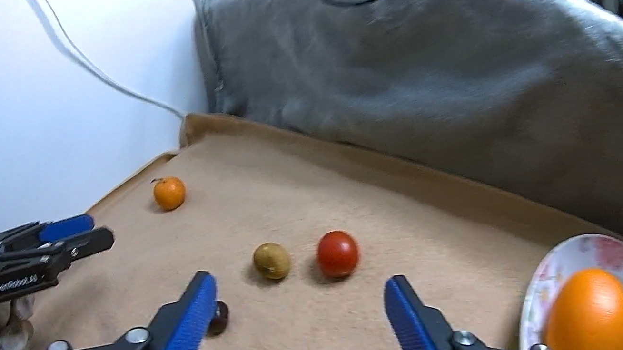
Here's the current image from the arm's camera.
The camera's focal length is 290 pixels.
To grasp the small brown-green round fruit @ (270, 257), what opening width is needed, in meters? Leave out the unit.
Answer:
0.027
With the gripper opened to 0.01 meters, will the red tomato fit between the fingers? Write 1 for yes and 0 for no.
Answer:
0
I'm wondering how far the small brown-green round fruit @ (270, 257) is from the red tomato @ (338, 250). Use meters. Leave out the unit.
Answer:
0.050
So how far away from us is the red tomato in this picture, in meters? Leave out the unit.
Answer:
0.199
